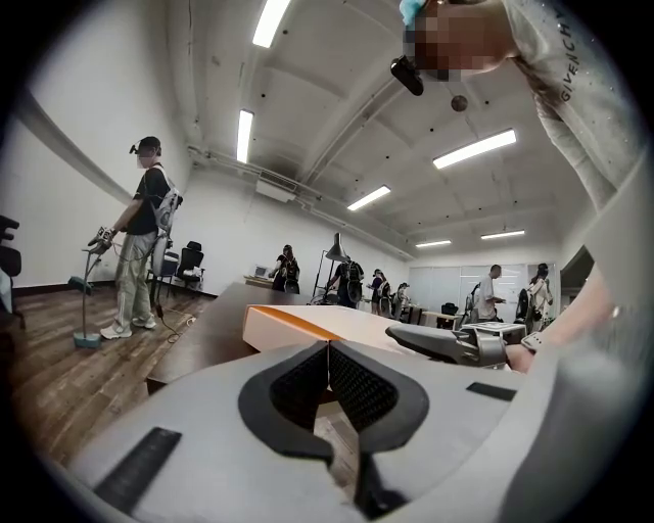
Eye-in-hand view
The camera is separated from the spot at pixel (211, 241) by 3.2 meters.
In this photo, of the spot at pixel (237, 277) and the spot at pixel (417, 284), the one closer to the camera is the spot at pixel (237, 277).
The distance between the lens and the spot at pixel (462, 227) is 4.5 meters.
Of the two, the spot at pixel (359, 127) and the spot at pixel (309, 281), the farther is the spot at pixel (309, 281).
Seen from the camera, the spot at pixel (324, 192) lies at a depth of 4.4 meters.
